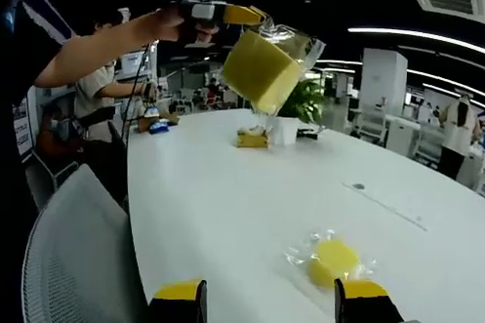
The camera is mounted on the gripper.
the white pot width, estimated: 11.3cm
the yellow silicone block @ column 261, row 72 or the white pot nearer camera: the yellow silicone block
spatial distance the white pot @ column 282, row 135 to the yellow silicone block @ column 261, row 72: 67.8cm
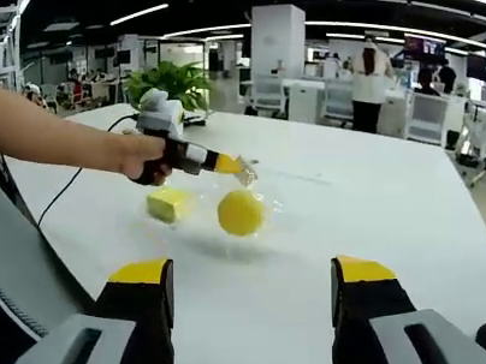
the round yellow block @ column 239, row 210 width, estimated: 7.1cm
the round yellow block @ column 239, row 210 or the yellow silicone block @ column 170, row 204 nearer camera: the round yellow block
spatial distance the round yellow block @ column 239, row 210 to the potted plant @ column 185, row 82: 72.2cm
